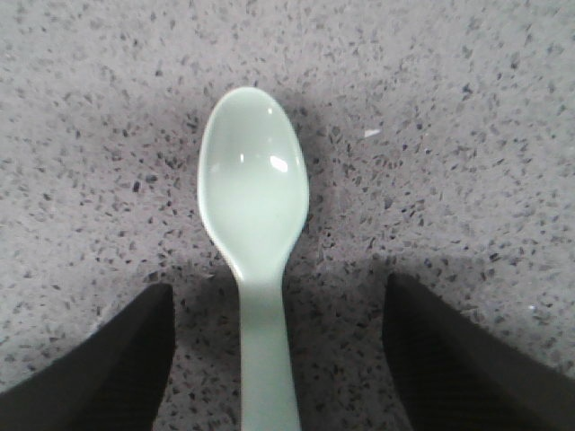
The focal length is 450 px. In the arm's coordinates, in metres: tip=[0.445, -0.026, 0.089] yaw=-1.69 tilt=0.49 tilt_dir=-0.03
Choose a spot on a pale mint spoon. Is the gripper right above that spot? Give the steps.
Pale mint spoon: at (252, 179)
Spot straight below the gripper: (278, 302)
Error right in the image ≈ -0.008 m
Error up in the image ≈ 0.037 m
Image right, in the arm's axes = (cos(yaw), sin(yaw)) = (cos(-1.69), sin(-1.69)) = (-0.119, -0.993)
Image up, in the arm's axes = (-sin(yaw), cos(yaw)) = (0.993, -0.119)
Move = error right × image right + error up × image up = -0.008 × (-0.119, -0.993) + 0.037 × (0.993, -0.119) = (0.038, 0.004) m
Target = tip + move = (0.445, -0.026) + (0.038, 0.004) = (0.483, -0.022) m
Length of the move = √(0.038² + 0.004²) = 0.038 m
Lined up (within 0.02 m)? 0.038 ≥ 0.02, so no
